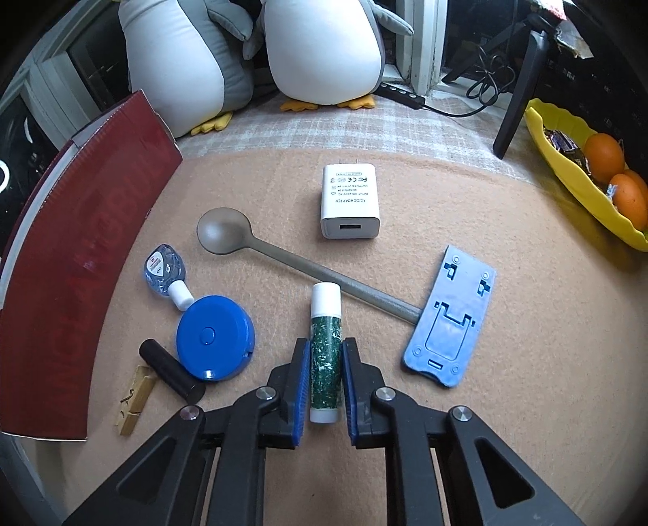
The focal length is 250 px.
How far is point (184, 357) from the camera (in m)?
0.123
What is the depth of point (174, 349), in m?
0.140
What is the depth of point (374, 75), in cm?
18.9
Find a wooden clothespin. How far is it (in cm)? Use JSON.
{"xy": [131, 406], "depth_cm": 11.6}
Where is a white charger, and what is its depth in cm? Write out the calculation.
Pixel: (349, 190)
Edge pixels: (321, 201), (378, 201)
Span in the image = 378 - 321 = 57 px
Actual span ≈ 3.4 cm
Distance from the camera = focal length · actual span / span in the image = 250 · 3.4 / 57 = 14.9 cm
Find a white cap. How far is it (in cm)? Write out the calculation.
Pixel: (327, 294)
Edge pixels: (326, 282), (326, 316)
Span in the image = 316 - 282 = 34 px
Actual span ≈ 1.8 cm
Distance from the camera = focal length · actual span / span in the image = 250 · 1.8 / 34 = 13.2 cm
